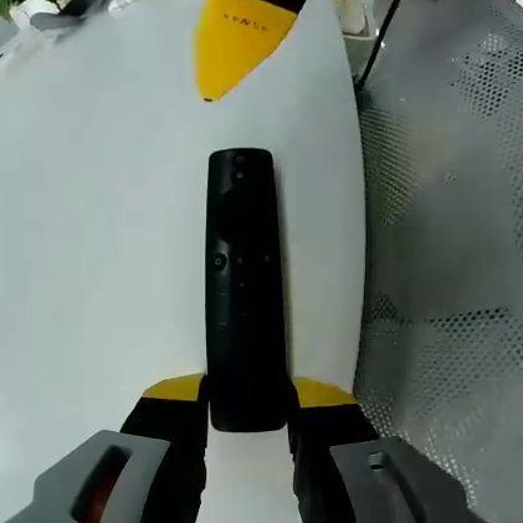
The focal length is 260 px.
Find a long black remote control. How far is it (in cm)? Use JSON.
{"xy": [251, 389], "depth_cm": 10.3}
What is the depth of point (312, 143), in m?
0.161
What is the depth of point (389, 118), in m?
0.156
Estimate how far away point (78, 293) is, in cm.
13.7
